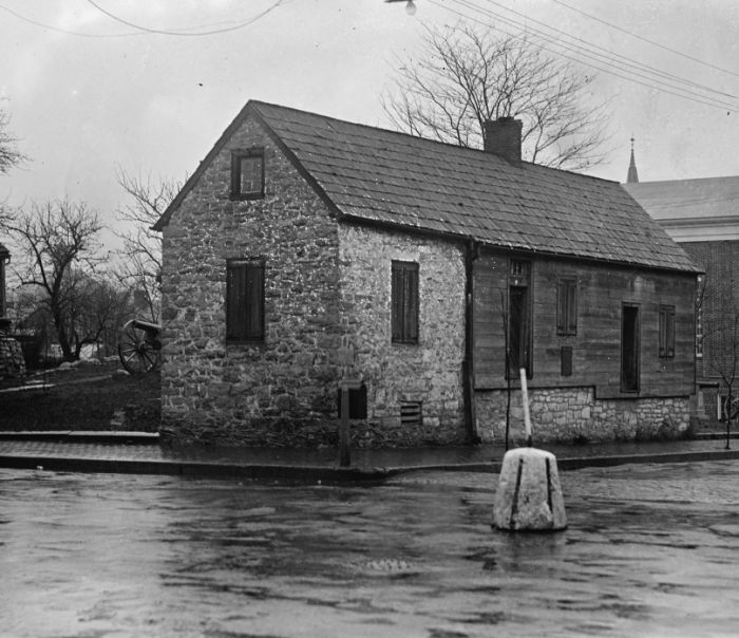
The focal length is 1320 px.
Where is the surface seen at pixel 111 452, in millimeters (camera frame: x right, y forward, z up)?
(-4567, 23328, -2363)

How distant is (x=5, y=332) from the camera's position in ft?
165

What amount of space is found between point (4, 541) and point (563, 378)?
20.6m

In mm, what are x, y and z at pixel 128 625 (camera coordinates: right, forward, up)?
(-1405, 7680, -1786)

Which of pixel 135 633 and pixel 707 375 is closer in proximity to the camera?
pixel 135 633

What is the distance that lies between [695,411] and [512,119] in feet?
35.4

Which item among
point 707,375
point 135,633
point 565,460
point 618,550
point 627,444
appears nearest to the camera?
point 135,633

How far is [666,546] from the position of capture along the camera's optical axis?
11594 mm

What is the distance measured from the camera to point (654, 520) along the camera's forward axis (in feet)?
45.2

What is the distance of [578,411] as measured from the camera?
31.0 metres

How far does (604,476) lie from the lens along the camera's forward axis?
20047 mm

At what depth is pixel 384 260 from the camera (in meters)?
25.4

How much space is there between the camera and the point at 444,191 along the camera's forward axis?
28.7 m

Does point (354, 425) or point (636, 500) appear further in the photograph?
point (354, 425)

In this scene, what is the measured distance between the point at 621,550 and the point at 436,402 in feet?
50.5

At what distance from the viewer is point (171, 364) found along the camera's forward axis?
26.5 metres

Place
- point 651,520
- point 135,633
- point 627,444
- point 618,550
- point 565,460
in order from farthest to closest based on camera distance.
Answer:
point 627,444, point 565,460, point 651,520, point 618,550, point 135,633

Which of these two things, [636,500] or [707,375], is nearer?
[636,500]

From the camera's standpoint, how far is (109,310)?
258ft

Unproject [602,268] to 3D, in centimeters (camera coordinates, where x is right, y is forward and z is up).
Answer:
(567, 3209, 122)

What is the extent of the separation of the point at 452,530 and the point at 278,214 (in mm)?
13566

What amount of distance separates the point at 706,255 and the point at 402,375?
3542 centimetres

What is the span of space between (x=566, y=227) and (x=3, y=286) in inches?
955
